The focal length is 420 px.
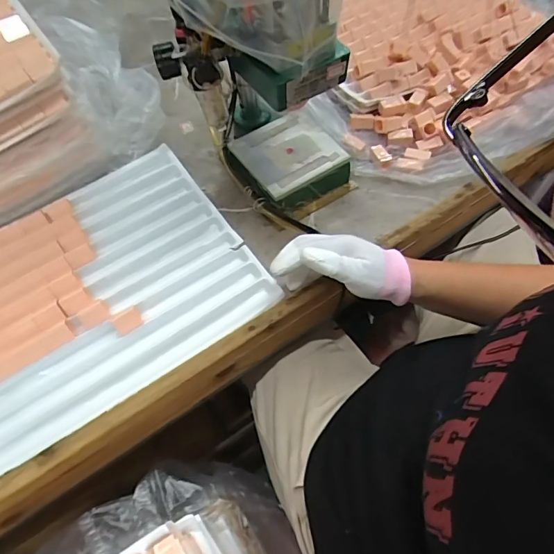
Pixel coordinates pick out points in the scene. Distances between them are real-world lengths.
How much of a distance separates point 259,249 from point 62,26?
1.440 feet

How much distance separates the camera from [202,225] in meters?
0.559

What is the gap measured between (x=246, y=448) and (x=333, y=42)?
2.543 feet

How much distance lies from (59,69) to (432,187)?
499 mm

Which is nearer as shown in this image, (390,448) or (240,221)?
(390,448)

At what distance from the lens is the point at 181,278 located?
0.522 meters

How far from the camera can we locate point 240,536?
55.7 cm

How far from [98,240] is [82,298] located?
0.093 meters

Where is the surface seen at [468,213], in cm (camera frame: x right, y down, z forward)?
(26.3, -8.7, 58.2)

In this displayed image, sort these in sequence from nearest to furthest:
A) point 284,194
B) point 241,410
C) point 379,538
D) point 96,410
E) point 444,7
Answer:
point 379,538
point 96,410
point 284,194
point 444,7
point 241,410

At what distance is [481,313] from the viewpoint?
437mm

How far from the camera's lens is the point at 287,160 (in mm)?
558

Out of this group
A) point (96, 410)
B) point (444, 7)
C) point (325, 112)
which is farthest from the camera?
point (444, 7)

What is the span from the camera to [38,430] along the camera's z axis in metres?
0.438

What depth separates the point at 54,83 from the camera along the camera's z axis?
20.03 inches

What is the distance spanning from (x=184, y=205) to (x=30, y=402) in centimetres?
29.8

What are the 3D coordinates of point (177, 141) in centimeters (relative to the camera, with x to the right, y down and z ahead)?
(-15.5, -21.1, 65.8)

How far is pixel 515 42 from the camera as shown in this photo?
68.5cm

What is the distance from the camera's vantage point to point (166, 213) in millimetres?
577

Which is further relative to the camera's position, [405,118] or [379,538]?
[405,118]

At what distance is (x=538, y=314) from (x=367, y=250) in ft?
0.565

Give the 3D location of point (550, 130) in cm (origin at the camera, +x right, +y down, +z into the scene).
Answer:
(37.2, -19.9, 57.4)

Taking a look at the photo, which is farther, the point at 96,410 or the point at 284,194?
the point at 284,194
